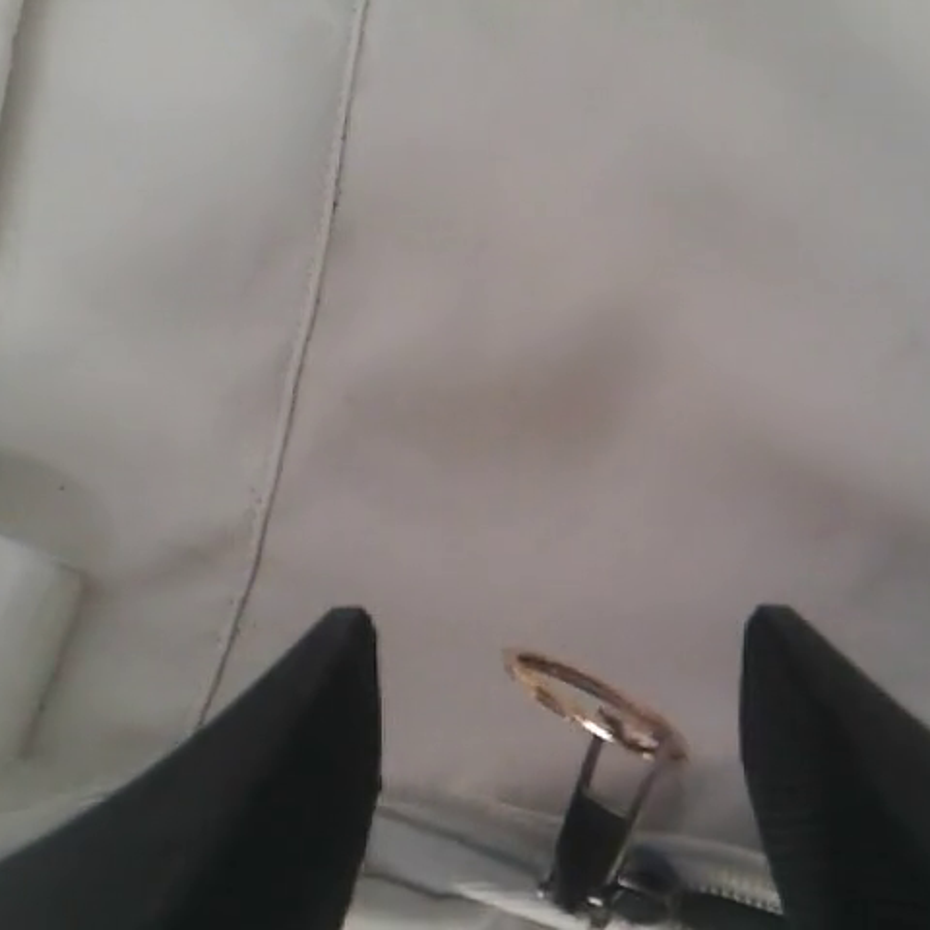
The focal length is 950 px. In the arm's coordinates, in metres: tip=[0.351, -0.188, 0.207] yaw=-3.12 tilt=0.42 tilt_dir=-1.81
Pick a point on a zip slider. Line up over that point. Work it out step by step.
Zip slider: pixel (595, 882)
Going straight down, the gripper lands at: (510, 592)
Error right in the image ≈ 0.017 m
Error up in the image ≈ -0.056 m
Image right, in the arm's axes = (cos(yaw), sin(yaw)) = (cos(-3.12), sin(-3.12)) = (-1.000, -0.022)
Image up, in the arm's axes = (-sin(yaw), cos(yaw)) = (0.022, -1.000)
Move = error right × image right + error up × image up = 0.017 × (-1.000, -0.022) + (-0.056) × (0.022, -1.000) = (-0.018, 0.056) m
Target = tip + move = (0.351, -0.188) + (-0.018, 0.056) = (0.333, -0.132) m
Distance to move = √((-0.018)² + 0.056²) = 0.059 m
Lined up to begin with (within 0.02 m)? 0.059 ≥ 0.02, so no
